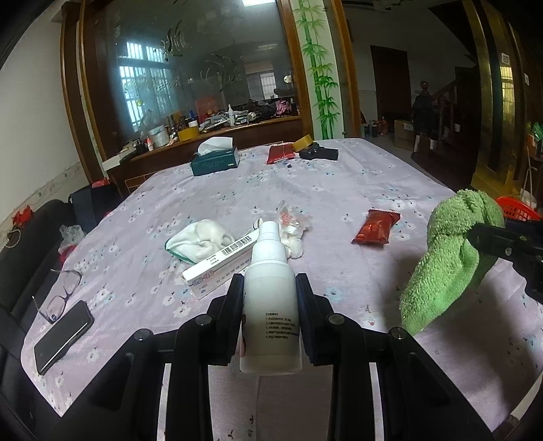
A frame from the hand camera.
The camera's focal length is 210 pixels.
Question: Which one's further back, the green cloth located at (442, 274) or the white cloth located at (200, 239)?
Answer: white cloth

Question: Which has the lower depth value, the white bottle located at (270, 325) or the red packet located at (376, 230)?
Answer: white bottle

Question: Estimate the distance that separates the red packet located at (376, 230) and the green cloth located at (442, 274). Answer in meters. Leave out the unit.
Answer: 0.146

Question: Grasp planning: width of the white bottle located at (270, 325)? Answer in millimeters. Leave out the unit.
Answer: 26

